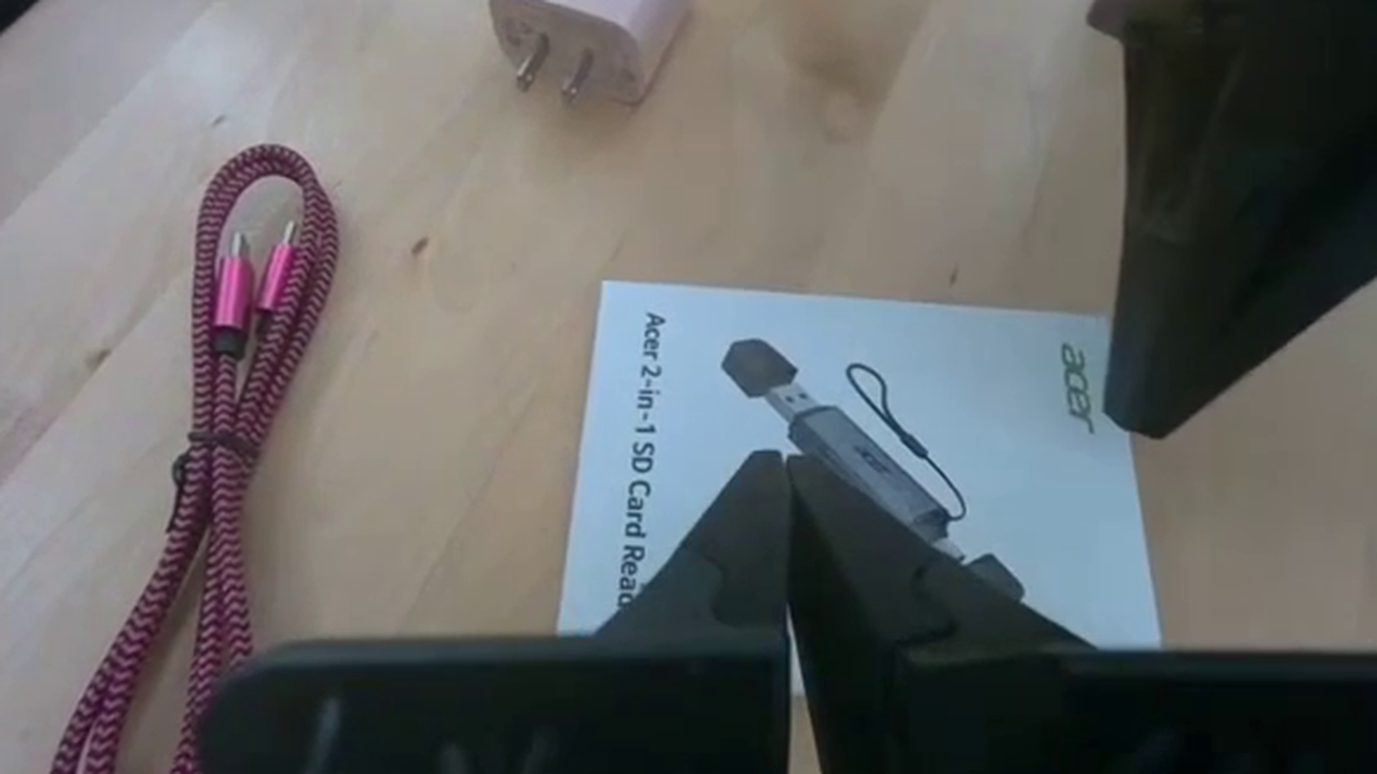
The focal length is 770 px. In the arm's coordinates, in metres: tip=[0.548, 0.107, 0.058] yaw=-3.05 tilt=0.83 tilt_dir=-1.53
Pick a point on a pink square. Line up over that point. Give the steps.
Pink square: pixel (591, 15)
Spot straight below the gripper: (759, 595)
Error right in the picture ≈ -0.041 m
Error up in the picture ≈ 0.127 m
Picture right, in the arm's axes = (cos(yaw), sin(yaw)) = (cos(-3.05), sin(-3.05)) = (-0.996, -0.091)
Picture up, in the arm's axes = (-sin(yaw), cos(yaw)) = (0.091, -0.996)
Move = error right × picture right + error up × picture up = -0.041 × (-0.996, -0.091) + 0.127 × (0.091, -0.996) = (0.052, -0.123) m
Goal = tip + move = (0.548, 0.107) + (0.052, -0.123) = (0.600, -0.016) m
Distance to move = √(0.052² + (-0.123)²) = 0.134 m
Lined up to begin with (within 0.02 m)? 0.134 ≥ 0.02, so no
